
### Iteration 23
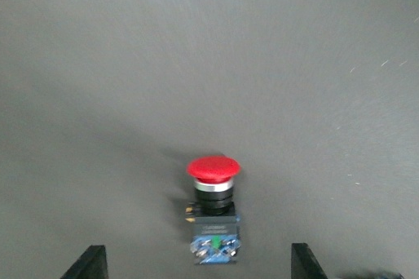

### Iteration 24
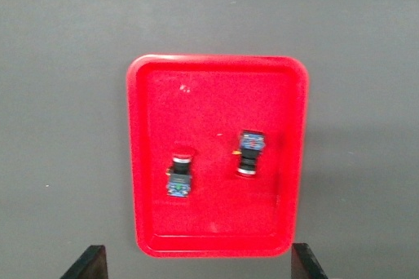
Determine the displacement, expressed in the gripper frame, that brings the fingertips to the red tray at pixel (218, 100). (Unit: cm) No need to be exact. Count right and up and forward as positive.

+1, +10, +34

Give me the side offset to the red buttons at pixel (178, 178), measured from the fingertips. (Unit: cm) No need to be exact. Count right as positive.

-6

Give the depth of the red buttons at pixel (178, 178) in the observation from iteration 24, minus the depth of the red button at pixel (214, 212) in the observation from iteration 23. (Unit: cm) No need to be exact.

28

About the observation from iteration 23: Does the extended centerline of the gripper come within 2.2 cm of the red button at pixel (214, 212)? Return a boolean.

true

